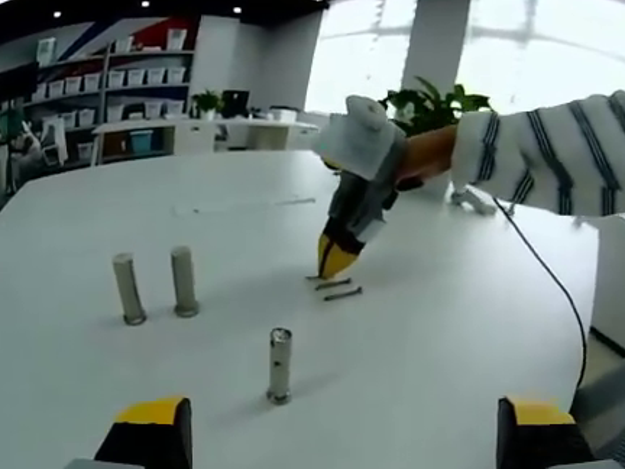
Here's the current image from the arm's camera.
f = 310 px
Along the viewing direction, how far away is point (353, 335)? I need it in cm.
~27.6 cm.
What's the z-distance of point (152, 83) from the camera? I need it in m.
~4.006 m.
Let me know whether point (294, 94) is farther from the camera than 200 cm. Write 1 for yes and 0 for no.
1
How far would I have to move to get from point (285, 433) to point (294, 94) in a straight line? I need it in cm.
~483.1 cm.
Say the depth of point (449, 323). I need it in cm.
~30.5 cm.
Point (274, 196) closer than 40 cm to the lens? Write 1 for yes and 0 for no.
0
